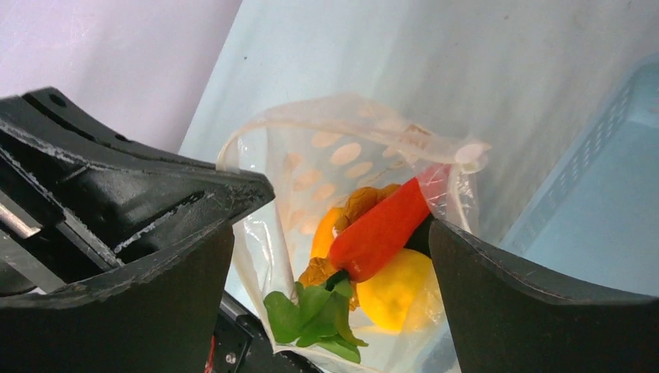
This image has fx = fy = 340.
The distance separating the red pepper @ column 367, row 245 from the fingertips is 11 cm.
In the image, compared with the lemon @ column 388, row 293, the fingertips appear higher.
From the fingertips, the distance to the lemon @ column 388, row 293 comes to 14 cm.
